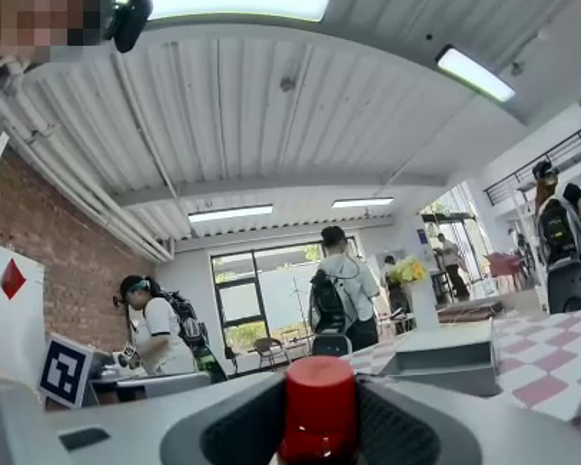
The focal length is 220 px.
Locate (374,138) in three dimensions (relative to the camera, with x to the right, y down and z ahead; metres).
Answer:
(1.078, -1.287, 2.672)

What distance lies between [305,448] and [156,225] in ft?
14.335

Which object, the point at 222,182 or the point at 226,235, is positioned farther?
the point at 226,235

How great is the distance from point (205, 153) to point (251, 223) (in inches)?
87.07

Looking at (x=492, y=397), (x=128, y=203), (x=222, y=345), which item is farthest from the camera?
(x=222, y=345)

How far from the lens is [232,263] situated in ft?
15.643

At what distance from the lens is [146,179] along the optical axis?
2598 mm

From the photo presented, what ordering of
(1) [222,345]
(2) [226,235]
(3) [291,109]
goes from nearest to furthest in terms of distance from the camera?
(3) [291,109] → (1) [222,345] → (2) [226,235]

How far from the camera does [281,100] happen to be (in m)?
2.010

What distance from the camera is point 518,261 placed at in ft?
10.694

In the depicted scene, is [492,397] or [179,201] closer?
[492,397]

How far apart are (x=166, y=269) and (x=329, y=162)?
12.622 ft

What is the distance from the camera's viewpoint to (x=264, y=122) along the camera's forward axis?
2.233m

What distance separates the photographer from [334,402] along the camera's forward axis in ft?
0.235

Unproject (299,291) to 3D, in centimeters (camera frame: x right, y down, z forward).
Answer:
(19.5, 131.4, 472.0)

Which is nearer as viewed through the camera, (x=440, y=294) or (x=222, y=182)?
(x=222, y=182)

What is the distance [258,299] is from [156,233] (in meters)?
2.479

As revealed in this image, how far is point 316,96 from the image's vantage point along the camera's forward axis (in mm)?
2013

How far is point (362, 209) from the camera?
15.923 ft

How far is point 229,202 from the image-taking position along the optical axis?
3.611 meters

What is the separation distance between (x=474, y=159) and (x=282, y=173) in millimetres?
3558

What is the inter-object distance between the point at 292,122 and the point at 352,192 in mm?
2156

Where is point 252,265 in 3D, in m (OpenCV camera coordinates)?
(-0.861, 0.727, 4.816)
